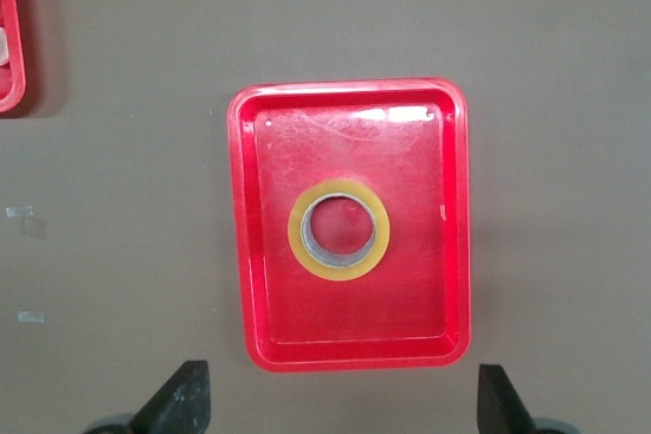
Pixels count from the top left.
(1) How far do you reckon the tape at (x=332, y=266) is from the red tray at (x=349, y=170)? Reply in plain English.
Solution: It's about 11.6 centimeters.
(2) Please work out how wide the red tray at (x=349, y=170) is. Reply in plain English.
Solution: 26.5 centimeters
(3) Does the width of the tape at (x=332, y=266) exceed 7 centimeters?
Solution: Yes.
